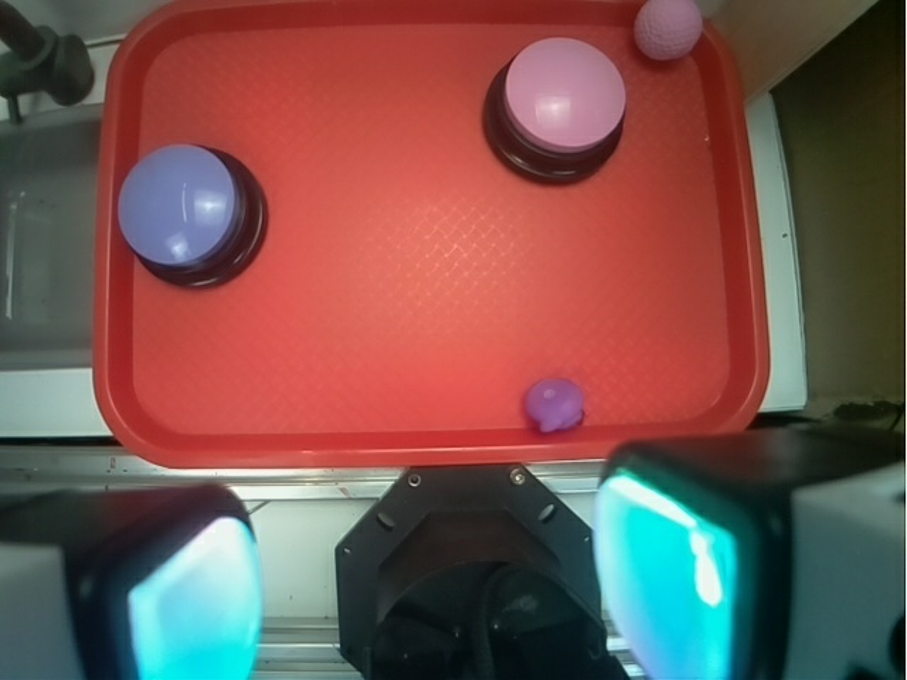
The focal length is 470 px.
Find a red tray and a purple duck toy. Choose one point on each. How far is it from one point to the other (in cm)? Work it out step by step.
Red tray: at (423, 282), depth ≈ 29.3 cm
Purple duck toy: at (556, 400), depth ≈ 27.1 cm
Gap in the image plane ≈ 10.5 cm
Depth gap = 29.3 − 27.1 = 2.2 cm
Total distance = √(gap in the image plane² + depth gap²) = √(10.5² + 2.2²) = 10.7 cm
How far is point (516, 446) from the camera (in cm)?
27.4
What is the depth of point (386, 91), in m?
0.299
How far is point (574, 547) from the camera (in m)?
0.273
